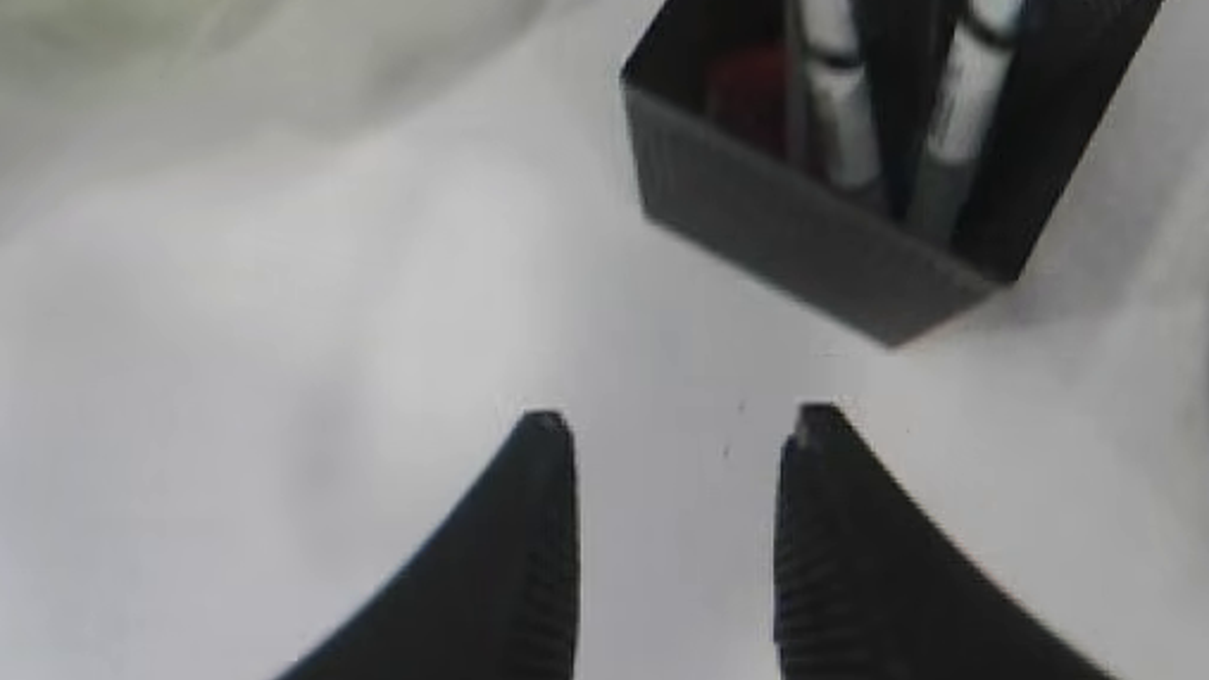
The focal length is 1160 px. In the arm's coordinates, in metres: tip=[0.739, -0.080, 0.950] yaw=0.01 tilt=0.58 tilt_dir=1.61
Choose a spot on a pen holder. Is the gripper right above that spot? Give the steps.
Pen holder: pixel (905, 136)
Spot straight below the gripper: (673, 404)
Gap right in the image ~ 0.054 m
Gap up in the image ~ 0.060 m
Image right, in the arm's axes = (cos(yaw), sin(yaw)) = (cos(0.01), sin(0.01)) = (1.000, 0.010)
Image up, in the arm's axes = (-sin(yaw), cos(yaw)) = (-0.010, 1.000)
Move = gap right * image right + gap up * image up = 0.054 * (1.000, 0.010) + 0.060 * (-0.010, 1.000) = (0.053, 0.061) m
Goal = tip + move = (0.739, -0.080) + (0.053, 0.061) = (0.792, -0.019) m
Length of the move = sqrt(0.053**2 + 0.061**2) = 0.081 m
Lined up (within 0.02 m)? 0.081 >= 0.02, so no
